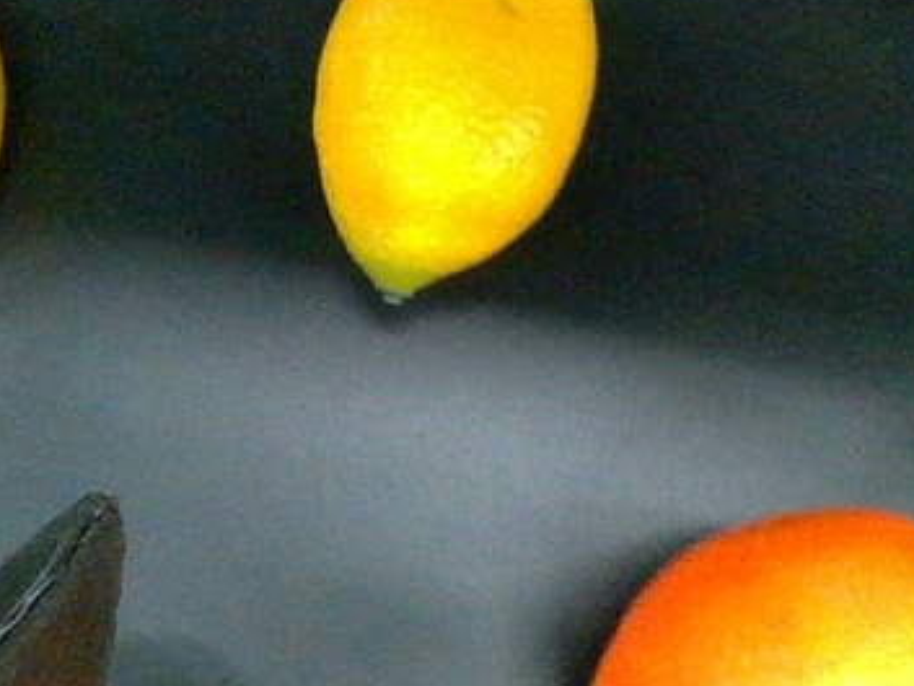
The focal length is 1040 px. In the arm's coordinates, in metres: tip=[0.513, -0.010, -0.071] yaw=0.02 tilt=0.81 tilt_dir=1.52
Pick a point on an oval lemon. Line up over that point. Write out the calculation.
Oval lemon: at (454, 89)
Where the gripper would land: (430, 578)
Offset right in the picture ~ -0.001 m
Offset up in the picture ~ 0.092 m
Picture right, in the arm's axes = (cos(yaw), sin(yaw)) = (cos(0.02), sin(0.02)) = (1.000, 0.020)
Picture up, in the arm's axes = (-sin(yaw), cos(yaw)) = (-0.020, 1.000)
Move = offset right * picture right + offset up * picture up = -0.001 * (1.000, 0.020) + 0.092 * (-0.020, 1.000) = (-0.003, 0.092) m
Target = tip + move = (0.513, -0.010) + (-0.003, 0.092) = (0.510, 0.082) m
Length of the move = sqrt((-0.003)**2 + 0.092**2) = 0.092 m
Lined up before moving (within 0.02 m)? 0.092 >= 0.02, so no
